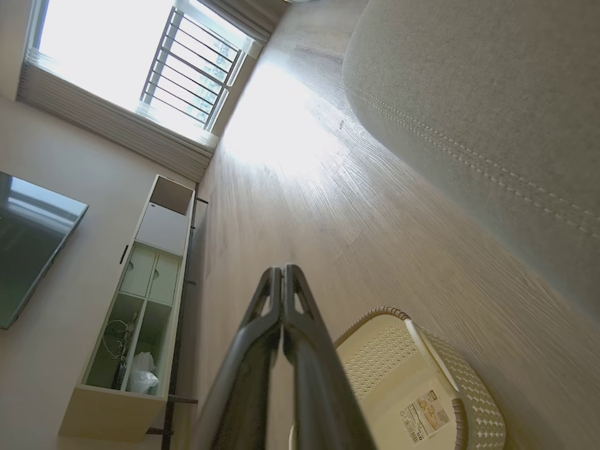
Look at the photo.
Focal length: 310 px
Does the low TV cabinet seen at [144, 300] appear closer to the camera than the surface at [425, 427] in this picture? No
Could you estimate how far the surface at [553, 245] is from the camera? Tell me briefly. About 7.7 in from the camera.
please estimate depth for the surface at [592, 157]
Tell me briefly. Close to 5.9 in.
